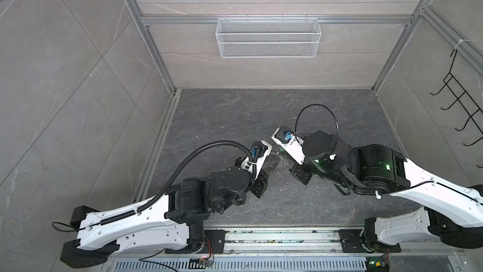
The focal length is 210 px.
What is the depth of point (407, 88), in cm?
102.2
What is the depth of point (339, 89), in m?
1.240
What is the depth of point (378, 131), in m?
1.050
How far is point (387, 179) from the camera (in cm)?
35.9
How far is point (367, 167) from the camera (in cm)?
38.3
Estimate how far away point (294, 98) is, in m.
1.182
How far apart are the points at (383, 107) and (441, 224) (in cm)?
85.6
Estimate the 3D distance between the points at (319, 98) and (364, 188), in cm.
84.7
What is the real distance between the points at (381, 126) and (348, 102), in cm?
20.1
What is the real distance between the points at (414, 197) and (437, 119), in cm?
62.2
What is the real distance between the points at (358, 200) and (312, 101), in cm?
52.3
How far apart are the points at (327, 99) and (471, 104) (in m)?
0.584
